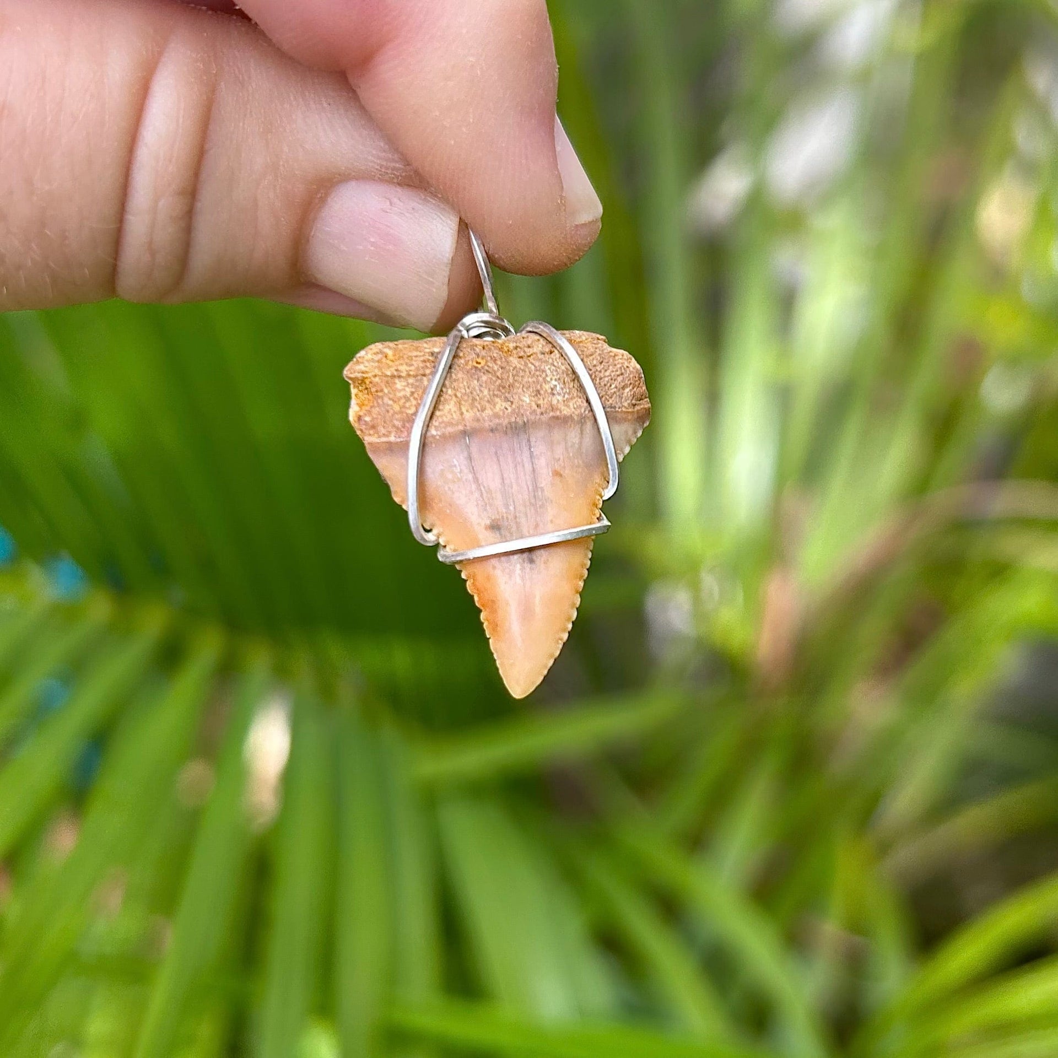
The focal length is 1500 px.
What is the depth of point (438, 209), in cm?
13.4
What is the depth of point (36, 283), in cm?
12.8
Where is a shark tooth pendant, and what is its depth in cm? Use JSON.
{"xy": [503, 463], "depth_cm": 13.1}
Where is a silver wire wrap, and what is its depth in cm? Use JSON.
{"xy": [430, 397], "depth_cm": 12.8}
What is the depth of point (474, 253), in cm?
13.5
